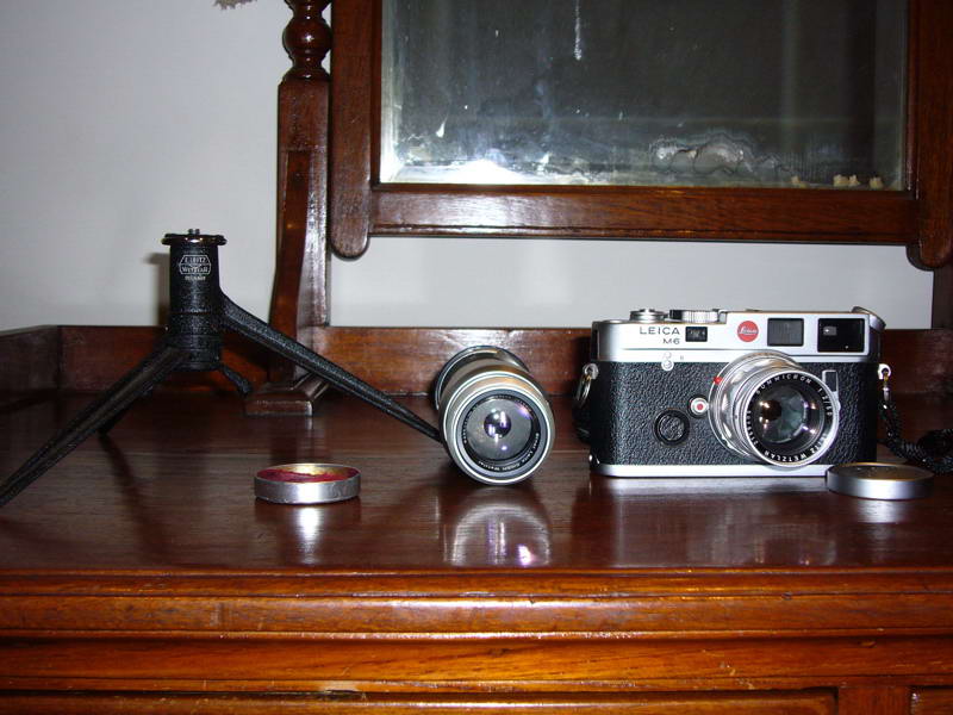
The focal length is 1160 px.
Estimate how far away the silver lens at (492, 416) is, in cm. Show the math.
Opposite edges: (494, 346), (495, 485)
Real span ~ 6.9 cm
Apparent span = sqrt((495 - 494)**2 + (485 - 346)**2) = 139 px
Distance from the camera = focal length * real span / apparent span = 1160 * 6.9 / 139 = 57.6 cm
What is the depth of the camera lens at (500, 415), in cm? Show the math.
Opposite edges: (496, 346), (496, 485)
Real span ~ 6.9 cm
Apparent span = 485 - 346 = 139 px
Distance from the camera = focal length * real span / apparent span = 1160 * 6.9 / 139 = 57.6 cm
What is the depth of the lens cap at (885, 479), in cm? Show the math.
Opposite edges: (825, 481), (931, 481)
Real span ~ 4.7 cm
Apparent span = 931 - 825 = 106 px
Distance from the camera = focal length * real span / apparent span = 1160 * 4.7 / 106 = 51.4 cm
